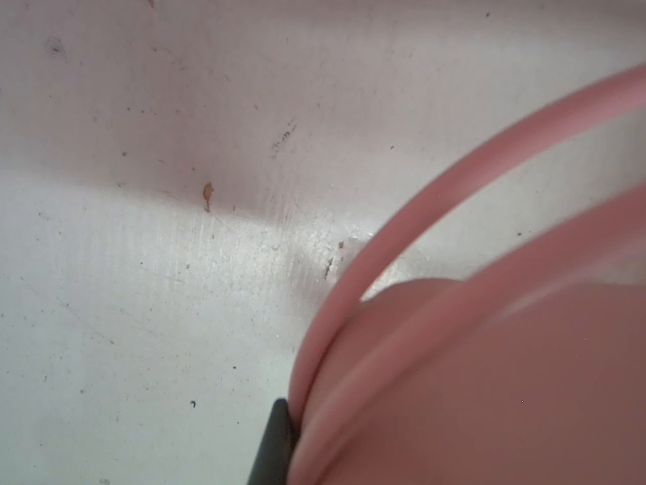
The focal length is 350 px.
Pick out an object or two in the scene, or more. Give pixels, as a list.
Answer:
- pink cable (301,385)

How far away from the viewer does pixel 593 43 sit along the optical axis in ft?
0.41

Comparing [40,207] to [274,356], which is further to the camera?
[274,356]

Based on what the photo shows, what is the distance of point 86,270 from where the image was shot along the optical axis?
5.23 inches

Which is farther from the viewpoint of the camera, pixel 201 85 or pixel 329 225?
pixel 329 225

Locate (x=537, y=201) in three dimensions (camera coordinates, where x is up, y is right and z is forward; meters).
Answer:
(0.016, 0.086, 0.147)

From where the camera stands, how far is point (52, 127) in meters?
0.11

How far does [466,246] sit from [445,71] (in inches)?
2.64

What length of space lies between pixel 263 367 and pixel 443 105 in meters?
0.13

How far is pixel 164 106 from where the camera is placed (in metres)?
0.11

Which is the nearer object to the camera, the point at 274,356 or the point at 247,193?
the point at 247,193

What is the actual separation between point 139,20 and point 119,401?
155 millimetres

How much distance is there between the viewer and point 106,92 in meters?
0.11

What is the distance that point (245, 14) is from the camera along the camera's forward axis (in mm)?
105

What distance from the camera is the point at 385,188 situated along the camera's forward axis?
0.446 feet

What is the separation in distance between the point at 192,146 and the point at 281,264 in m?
0.06

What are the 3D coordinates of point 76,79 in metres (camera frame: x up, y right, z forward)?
(0.050, -0.081, 0.105)

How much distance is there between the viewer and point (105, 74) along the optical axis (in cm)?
10.6
